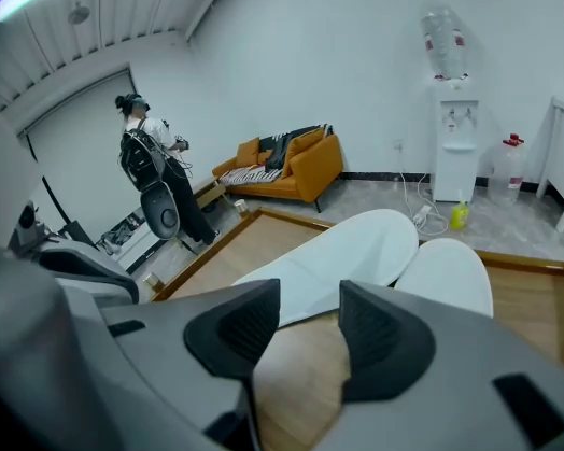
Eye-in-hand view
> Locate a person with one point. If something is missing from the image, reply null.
(x=180, y=196)
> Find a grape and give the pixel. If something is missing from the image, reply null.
null
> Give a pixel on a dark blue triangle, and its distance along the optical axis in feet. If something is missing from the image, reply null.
null
